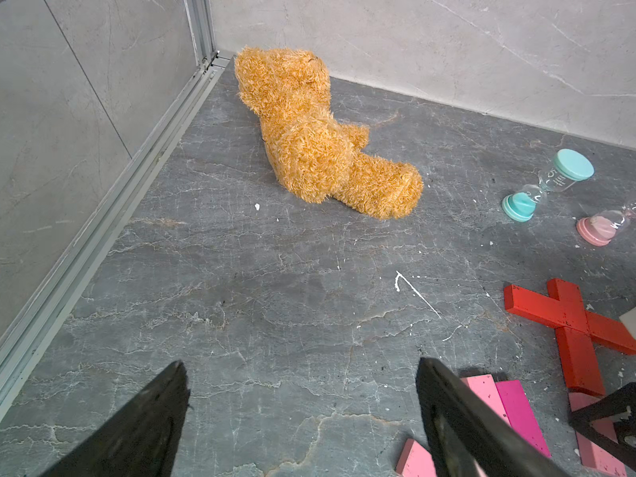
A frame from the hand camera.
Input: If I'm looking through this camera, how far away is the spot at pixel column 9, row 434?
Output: In this image, the depth of the spot at pixel column 9, row 434 is roughly 21.5 centimeters.
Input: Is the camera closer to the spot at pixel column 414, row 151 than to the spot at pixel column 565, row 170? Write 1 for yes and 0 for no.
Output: 0
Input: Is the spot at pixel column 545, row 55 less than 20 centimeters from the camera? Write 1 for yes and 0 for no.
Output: 0
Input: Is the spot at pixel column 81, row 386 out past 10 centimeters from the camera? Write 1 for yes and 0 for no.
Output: 1
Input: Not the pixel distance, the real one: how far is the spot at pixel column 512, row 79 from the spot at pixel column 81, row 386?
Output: Between the spot at pixel column 512, row 79 and the spot at pixel column 81, row 386, the distance is 75.7 centimeters.
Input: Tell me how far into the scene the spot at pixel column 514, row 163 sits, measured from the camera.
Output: The distance between the lens and the spot at pixel column 514, row 163 is 47.0 centimeters.
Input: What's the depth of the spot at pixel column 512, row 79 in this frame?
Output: The estimated depth of the spot at pixel column 512, row 79 from the camera is 50.5 centimeters.
